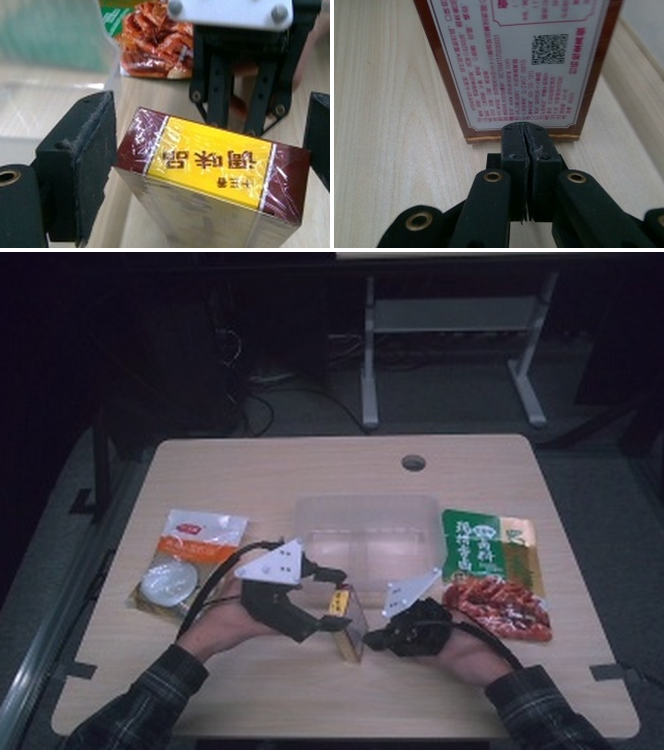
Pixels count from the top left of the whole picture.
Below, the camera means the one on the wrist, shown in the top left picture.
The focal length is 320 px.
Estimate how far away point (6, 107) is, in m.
0.278
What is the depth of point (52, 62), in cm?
30.4
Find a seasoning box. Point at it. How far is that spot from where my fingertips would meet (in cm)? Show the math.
Where the fingertips would meet: pixel (210, 115), depth ≈ 11.4 cm
Seasoning box: pixel (213, 194), depth ≈ 10.5 cm
Forward = object depth − fingertip depth = 10.5 − 11.4 = -0.9 cm
Right of the fingertips ≈ 0.0 cm
Down from the fingertips ≈ 2.5 cm
Distance = √(forward² + right² + down²) = √((-0.9)² + 0.0² + 2.5²) = 2.7 cm
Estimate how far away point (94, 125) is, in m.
0.079
